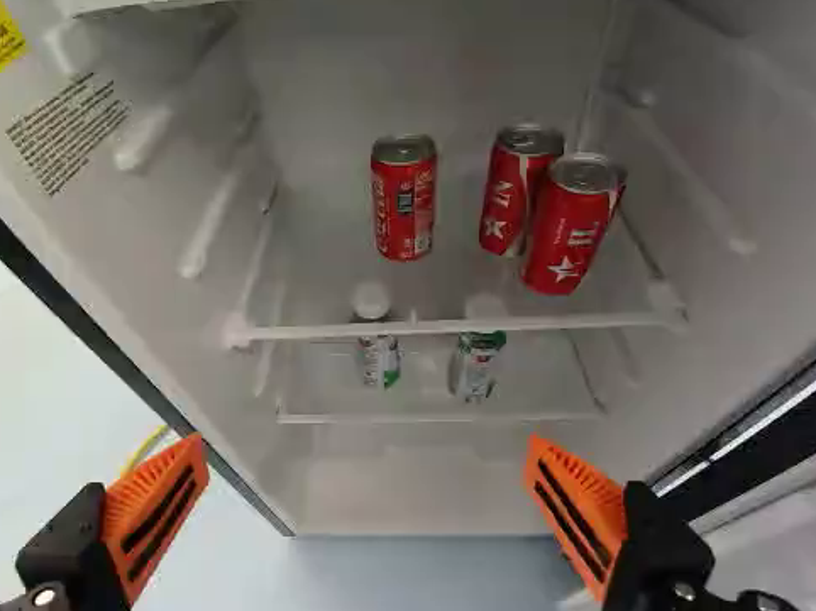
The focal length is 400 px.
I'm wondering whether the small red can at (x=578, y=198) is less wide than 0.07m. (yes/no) yes
